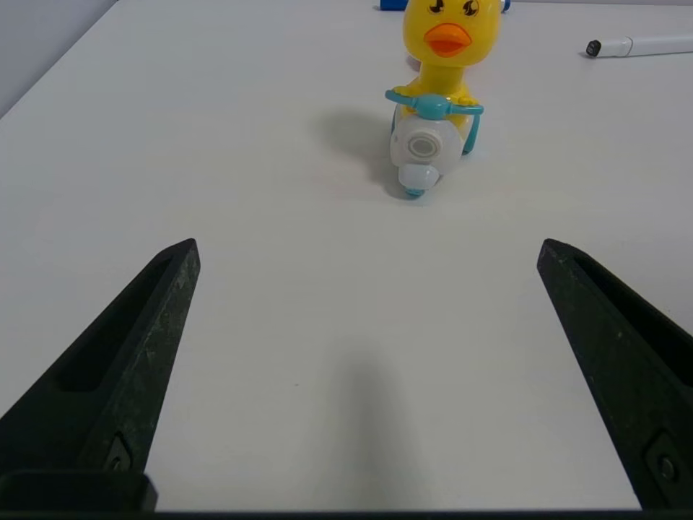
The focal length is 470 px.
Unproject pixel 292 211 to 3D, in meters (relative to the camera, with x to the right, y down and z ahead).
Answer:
(-0.032, -0.029, 0.273)

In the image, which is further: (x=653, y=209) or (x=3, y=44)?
(x=3, y=44)

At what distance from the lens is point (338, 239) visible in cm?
25.7

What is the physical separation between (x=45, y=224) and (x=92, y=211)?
0.026 meters

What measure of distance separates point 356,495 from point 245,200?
0.178m

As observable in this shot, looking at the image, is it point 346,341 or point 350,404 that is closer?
point 350,404

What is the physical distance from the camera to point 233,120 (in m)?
0.346

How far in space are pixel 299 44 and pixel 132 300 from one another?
422 millimetres

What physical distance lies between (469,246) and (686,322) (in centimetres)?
10.6

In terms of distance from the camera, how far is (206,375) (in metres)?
0.194

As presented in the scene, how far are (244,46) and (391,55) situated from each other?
14.3 cm

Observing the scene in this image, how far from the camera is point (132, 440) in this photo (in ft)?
0.253

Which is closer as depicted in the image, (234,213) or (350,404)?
(350,404)

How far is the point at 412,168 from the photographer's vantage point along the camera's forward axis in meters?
0.271

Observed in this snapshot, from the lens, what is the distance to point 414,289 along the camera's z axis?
0.765 ft

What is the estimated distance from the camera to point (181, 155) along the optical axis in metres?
0.311

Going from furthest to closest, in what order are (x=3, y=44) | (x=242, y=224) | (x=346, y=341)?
(x=3, y=44)
(x=242, y=224)
(x=346, y=341)

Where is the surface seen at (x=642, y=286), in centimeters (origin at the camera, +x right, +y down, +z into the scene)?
(15.0, 1.3, 24.0)

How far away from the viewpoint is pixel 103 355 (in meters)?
0.082

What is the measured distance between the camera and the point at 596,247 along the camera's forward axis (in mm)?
260

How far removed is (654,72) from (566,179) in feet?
0.723

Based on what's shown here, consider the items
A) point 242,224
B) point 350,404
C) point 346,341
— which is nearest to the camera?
point 350,404

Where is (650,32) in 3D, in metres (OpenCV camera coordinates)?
(0.323, -0.242, 0.504)
